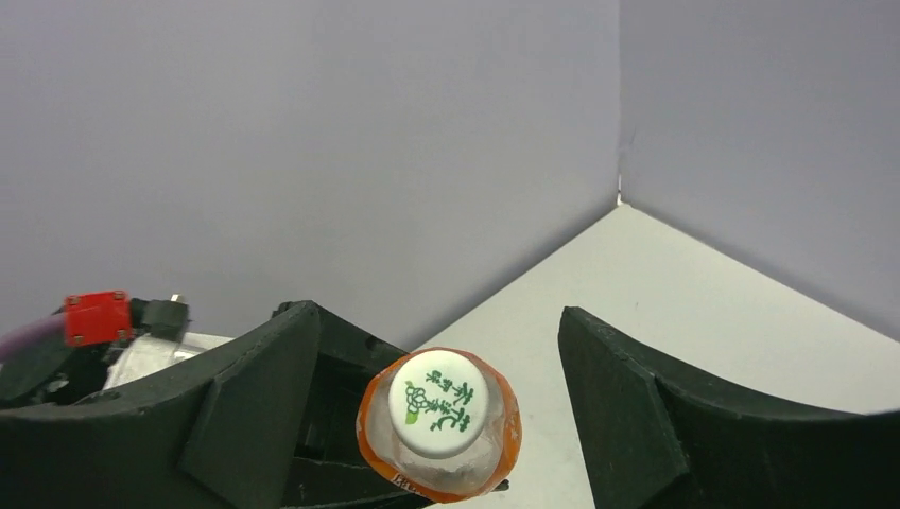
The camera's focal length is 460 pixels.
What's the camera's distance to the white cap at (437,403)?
The depth is 136 mm.
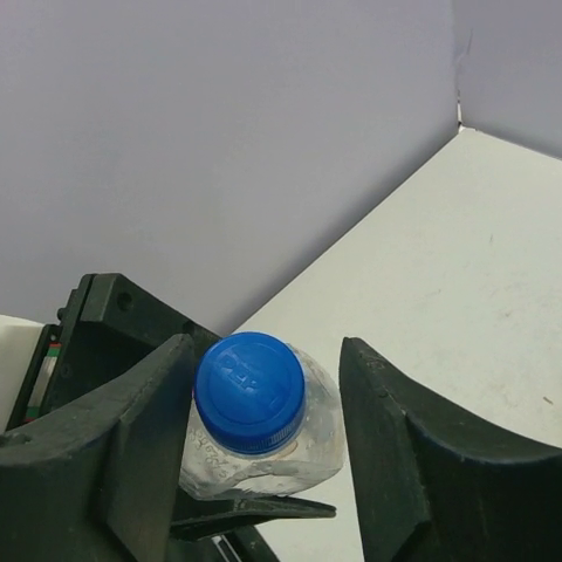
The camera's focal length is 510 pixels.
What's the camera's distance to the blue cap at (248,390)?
The depth is 129 mm.
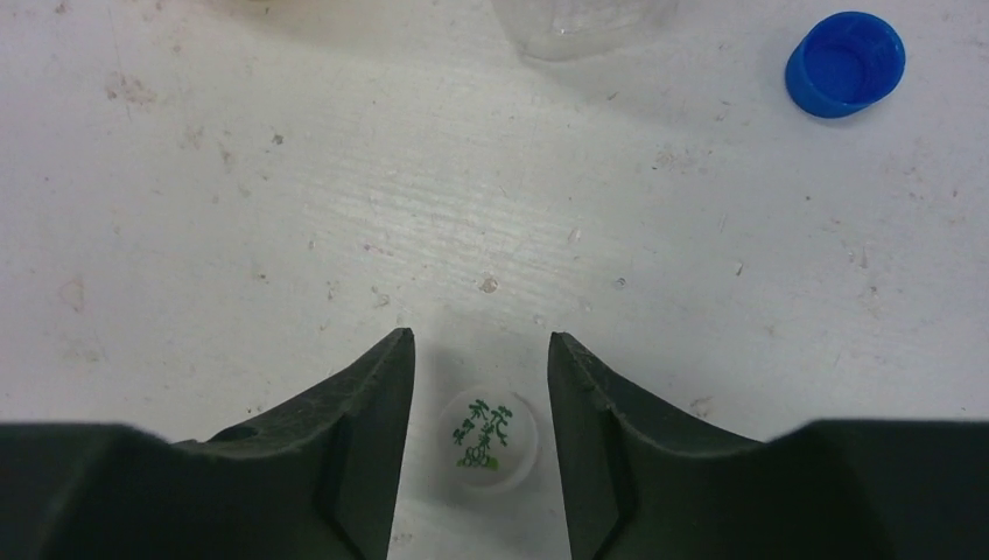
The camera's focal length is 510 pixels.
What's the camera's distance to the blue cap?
The depth is 162 mm.
